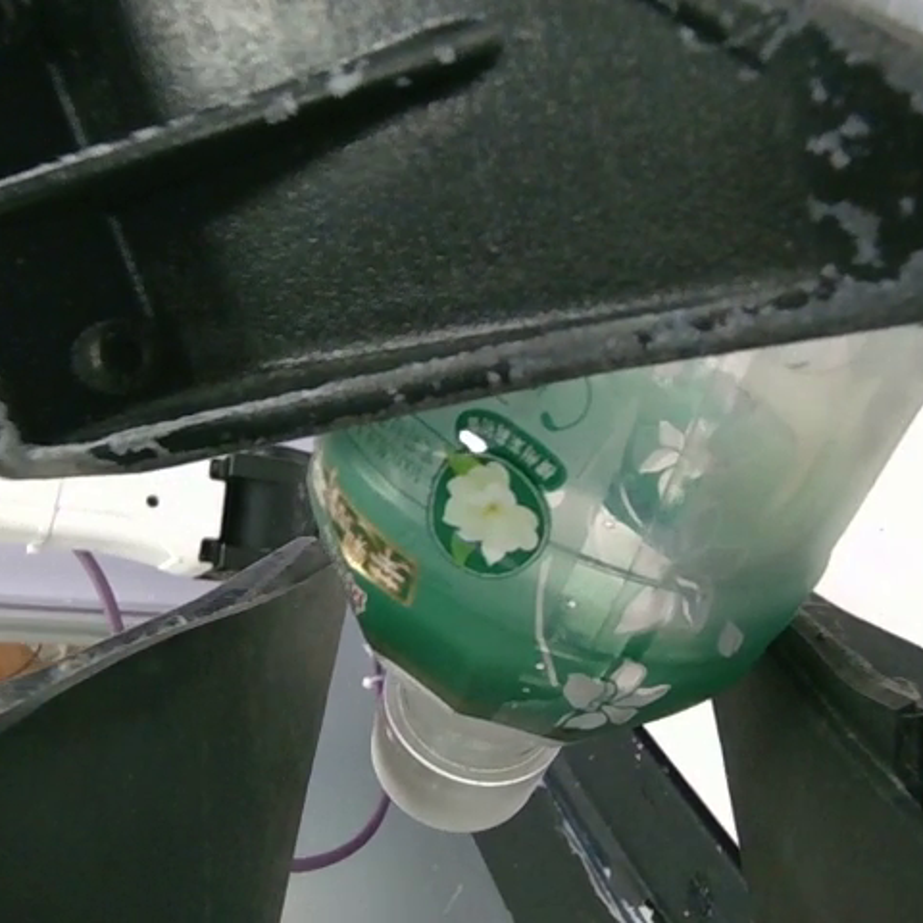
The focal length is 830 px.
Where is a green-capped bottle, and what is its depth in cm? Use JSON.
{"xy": [585, 527], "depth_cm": 7.6}
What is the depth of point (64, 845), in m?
0.061
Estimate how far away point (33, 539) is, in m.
0.418
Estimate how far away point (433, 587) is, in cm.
8.2
